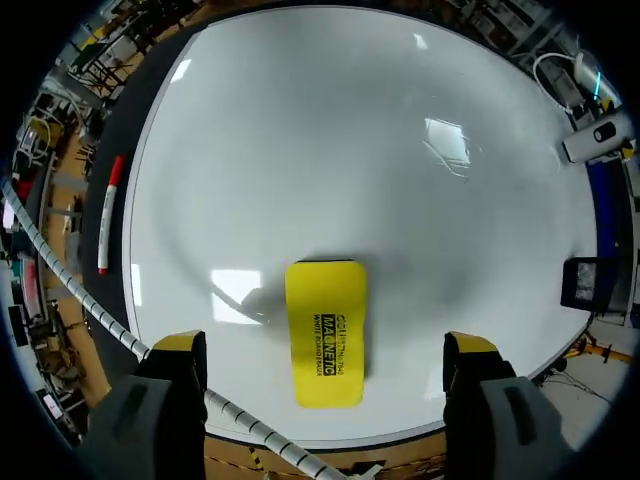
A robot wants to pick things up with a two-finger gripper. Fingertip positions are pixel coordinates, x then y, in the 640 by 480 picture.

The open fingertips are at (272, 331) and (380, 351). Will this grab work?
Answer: Yes

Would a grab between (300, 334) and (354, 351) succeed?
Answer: No

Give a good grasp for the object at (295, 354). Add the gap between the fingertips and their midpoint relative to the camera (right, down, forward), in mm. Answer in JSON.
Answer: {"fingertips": [[279, 335], [375, 334]], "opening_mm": 71, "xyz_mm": [2, 66, 142]}

